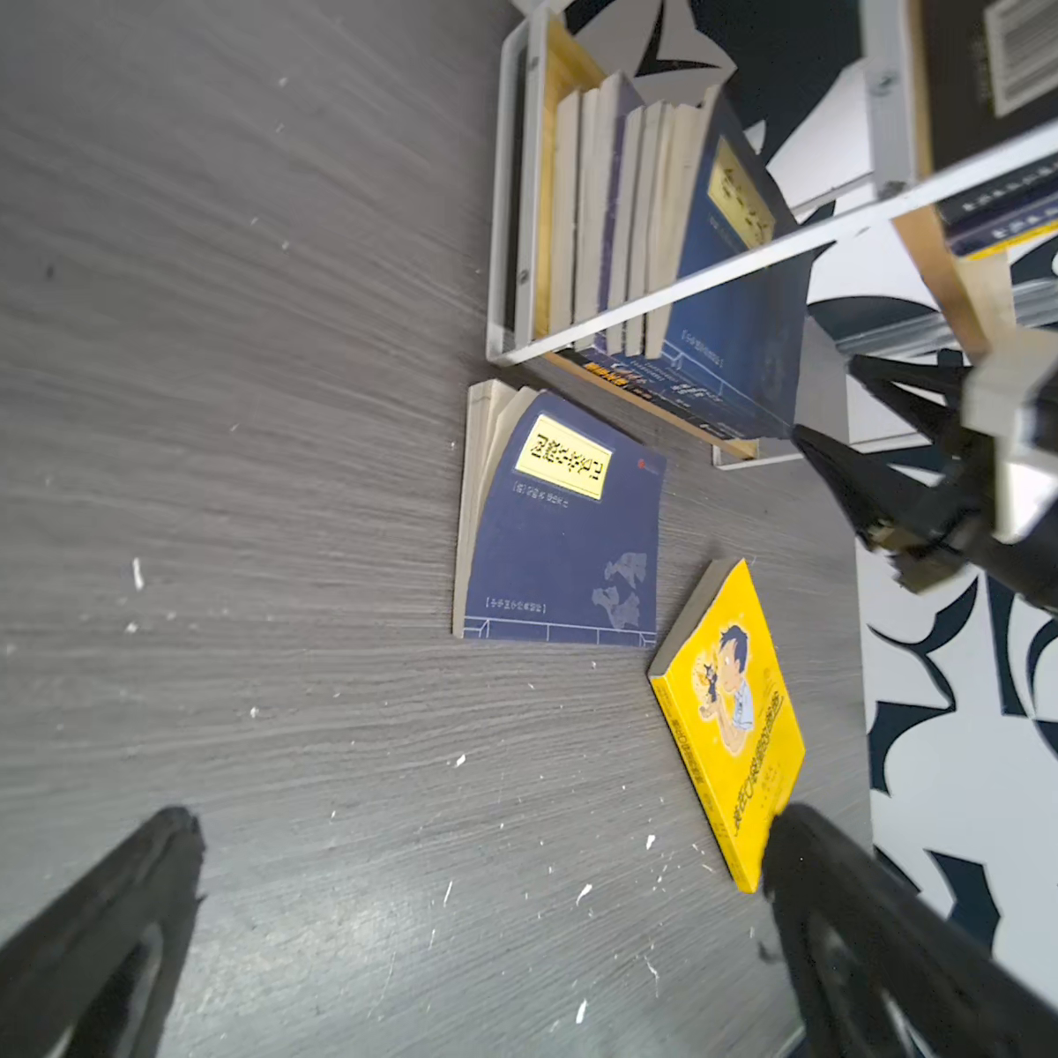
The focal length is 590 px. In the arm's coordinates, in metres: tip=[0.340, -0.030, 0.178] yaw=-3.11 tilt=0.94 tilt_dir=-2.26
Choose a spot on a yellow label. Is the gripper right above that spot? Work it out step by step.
Yellow label: at (561, 457)
Going straight down, the gripper lands at: (170, 724)
Gap right in the image ≈ 0.192 m
Gap up in the image ≈ 0.122 m
Image right, in the arm's axes = (cos(yaw), sin(yaw)) = (cos(-3.11), sin(-3.11)) = (-1.000, -0.032)
Image up, in the arm's axes = (-sin(yaw), cos(yaw)) = (0.032, -1.000)
Move = gap right * image right + gap up * image up = 0.192 * (-1.000, -0.032) + 0.122 * (0.032, -1.000) = (-0.188, -0.128) m
Target = tip + move = (0.340, -0.030) + (-0.188, -0.128) = (0.152, -0.158) m
Length of the move = sqrt((-0.188)^2 + (-0.128)^2) = 0.227 m
Lined up (within 0.02 m)? 0.227 >= 0.02, so no
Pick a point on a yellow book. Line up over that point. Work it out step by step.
Yellow book: at (714, 674)
Going straight down, the gripper lands at: (170, 724)
Gap right in the image ≈ 0.391 m
Gap up in the image ≈ -0.004 m
Image right, in the arm's axes = (cos(yaw), sin(yaw)) = (cos(-3.11), sin(-3.11)) = (-1.000, -0.032)
Image up, in the arm's axes = (-sin(yaw), cos(yaw)) = (0.032, -1.000)
Move = gap right * image right + gap up * image up = 0.391 * (-1.000, -0.032) + (-0.004) * (0.032, -1.000) = (-0.391, -0.009) m
Target = tip + move = (0.340, -0.030) + (-0.391, -0.009) = (-0.051, -0.039) m
Length of the move = sqrt((-0.391)^2 + (-0.009)^2) = 0.391 m
Already lined up (within 0.02 m)? 0.391 >= 0.02, so no
